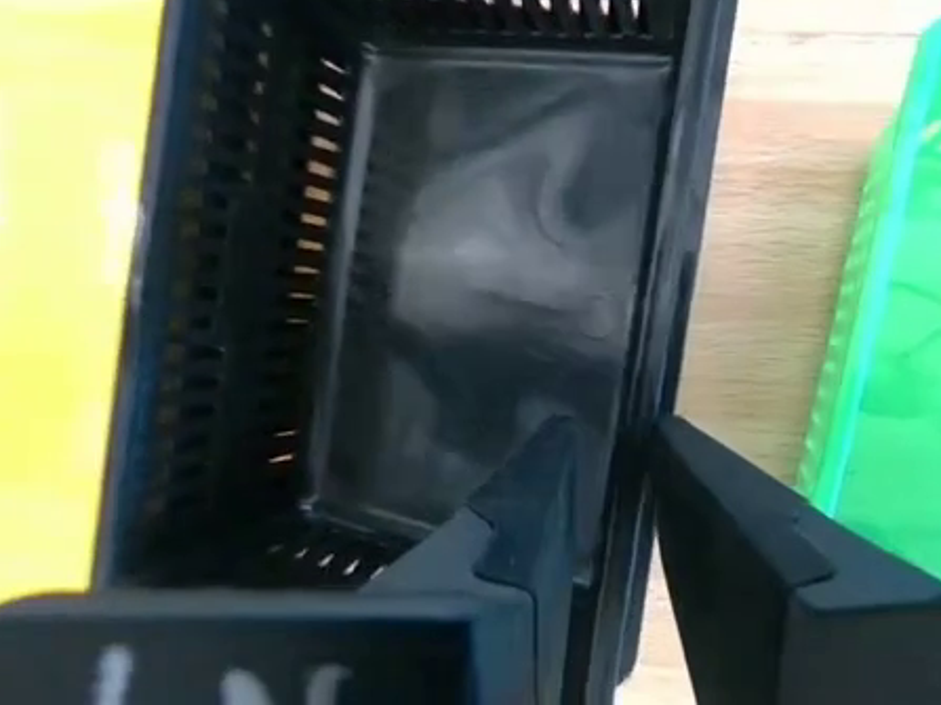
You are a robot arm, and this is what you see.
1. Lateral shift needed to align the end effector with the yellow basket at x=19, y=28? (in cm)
Looks like 20.6 centimetres to the left.
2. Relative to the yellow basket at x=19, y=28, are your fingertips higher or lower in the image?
The fingertips are lower in the image.
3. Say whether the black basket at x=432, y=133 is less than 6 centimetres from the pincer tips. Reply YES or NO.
NO
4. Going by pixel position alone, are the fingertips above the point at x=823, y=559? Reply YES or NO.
YES.
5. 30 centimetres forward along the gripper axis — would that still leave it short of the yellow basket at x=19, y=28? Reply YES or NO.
NO
